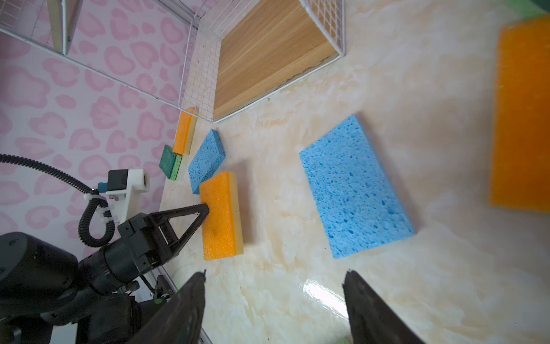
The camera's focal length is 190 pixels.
Is the orange sponge seen at (x=188, y=121)'s pixel column index in the image higher than the blue sponge seen at (x=363, y=216)'s?
=> no
If the image's left-right axis were reversed, which side of the orange sponge seen at (x=188, y=121) would the blue sponge seen at (x=363, y=216) be on: right or left?
=> left
In a horizontally flipped print of this photo, which half, right or left, should you tell a friend to check for the green sponge seen at (x=170, y=159)?
=> right
If a level laser beam moves downward across the image from its top, which of the blue sponge seen at (x=363, y=216) or the orange sponge seen at (x=188, y=121) does it cross first?
=> the orange sponge
Viewed in portrait after a clockwise quarter-turn, does the green sponge seen at (x=170, y=159) lie toward the top or bottom?
=> top
With image rows numbered from the top starting at zero, is the row number of the blue sponge seen at (x=363, y=216) smaller than that of the green sponge seen at (x=170, y=159)?
=> no
